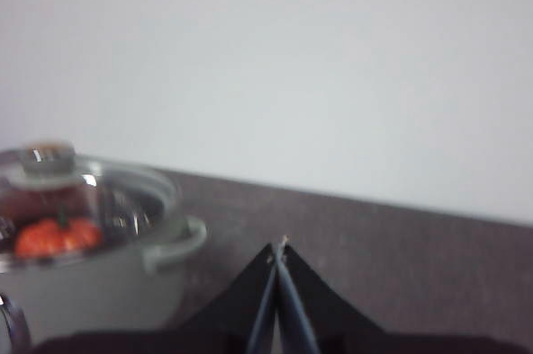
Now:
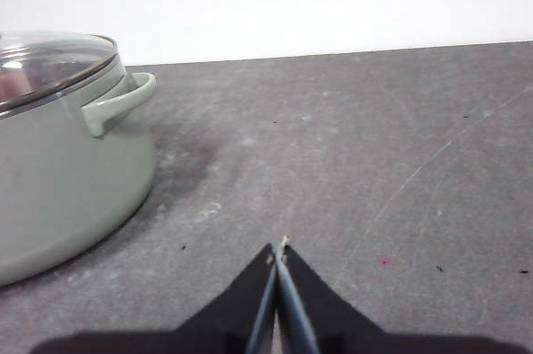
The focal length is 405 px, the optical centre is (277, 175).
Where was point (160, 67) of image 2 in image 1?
[198, 178]
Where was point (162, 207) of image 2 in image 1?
hidden
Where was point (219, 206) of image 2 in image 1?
hidden
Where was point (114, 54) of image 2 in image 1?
[177, 200]
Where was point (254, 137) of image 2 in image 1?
hidden
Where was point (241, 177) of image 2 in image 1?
hidden
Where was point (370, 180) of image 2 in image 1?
hidden
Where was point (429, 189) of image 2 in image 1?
out of view
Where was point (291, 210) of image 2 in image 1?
out of view
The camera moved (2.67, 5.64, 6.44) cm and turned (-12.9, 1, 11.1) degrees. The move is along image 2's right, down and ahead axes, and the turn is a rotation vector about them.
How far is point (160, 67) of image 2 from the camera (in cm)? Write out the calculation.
Same point in image 1: (198, 178)
Lens distortion: small
Corrected for the turn = (198, 178) rotated by (12.9, -1, -11.1) degrees = (182, 102)
Parallax in y = 102 - 67 = 35 px
Pixels from centre = 102 - 175 = -73 px
Depth = (focal length × move down - pixels from centre × move ahead) / parallax = (405 × 5.64 - (-73) × 6.44) / 35 = (2284.2 - (-470.12)) / 35 = 2754.32 / 35 = 78.7 cm
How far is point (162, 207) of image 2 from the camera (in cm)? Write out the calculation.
Same point in image 1: hidden, so can't triangulate
Depth ≈ 38.7 cm
